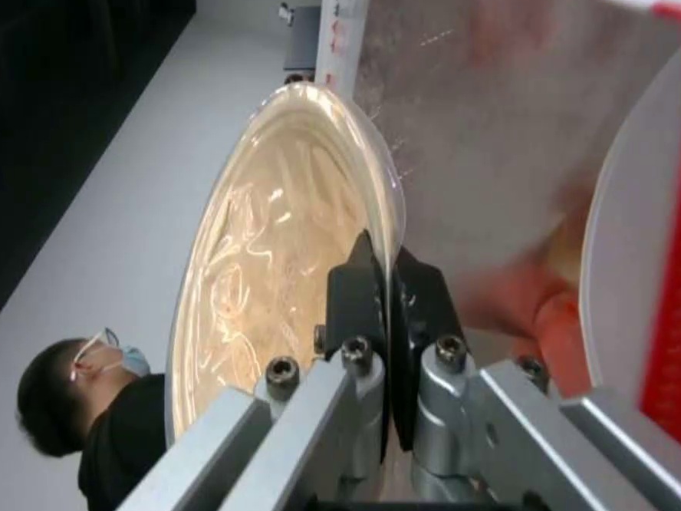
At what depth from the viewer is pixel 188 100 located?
410.3cm

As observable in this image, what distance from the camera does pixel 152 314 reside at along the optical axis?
2.920 m

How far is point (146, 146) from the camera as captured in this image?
146.58 inches

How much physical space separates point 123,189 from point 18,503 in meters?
2.084

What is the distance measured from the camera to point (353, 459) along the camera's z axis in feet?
0.313

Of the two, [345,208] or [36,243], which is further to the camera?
[36,243]

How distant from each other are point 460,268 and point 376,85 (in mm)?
157

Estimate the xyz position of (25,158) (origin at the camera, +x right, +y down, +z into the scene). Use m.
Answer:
(-2.542, -0.588, 3.015)

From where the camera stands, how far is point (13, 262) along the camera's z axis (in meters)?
2.843

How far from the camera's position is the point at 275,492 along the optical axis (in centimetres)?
6.3

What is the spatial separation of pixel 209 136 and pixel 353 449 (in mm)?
4142

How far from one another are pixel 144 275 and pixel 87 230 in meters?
0.637

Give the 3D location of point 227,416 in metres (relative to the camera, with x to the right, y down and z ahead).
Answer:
(-0.024, 0.026, 0.080)

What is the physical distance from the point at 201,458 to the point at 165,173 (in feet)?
12.908

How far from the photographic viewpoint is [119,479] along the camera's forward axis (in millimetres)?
658

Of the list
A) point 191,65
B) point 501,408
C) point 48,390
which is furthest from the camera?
point 191,65

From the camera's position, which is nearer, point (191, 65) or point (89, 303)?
point (89, 303)

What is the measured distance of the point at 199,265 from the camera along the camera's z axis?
230 mm

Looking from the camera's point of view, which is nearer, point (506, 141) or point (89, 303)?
point (506, 141)

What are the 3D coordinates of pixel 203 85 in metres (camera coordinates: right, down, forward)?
(-1.542, -1.440, 4.235)

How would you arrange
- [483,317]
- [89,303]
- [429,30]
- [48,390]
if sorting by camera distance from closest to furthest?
[429,30], [483,317], [48,390], [89,303]

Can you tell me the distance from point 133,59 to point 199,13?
978 mm

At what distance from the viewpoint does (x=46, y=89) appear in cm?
324.1
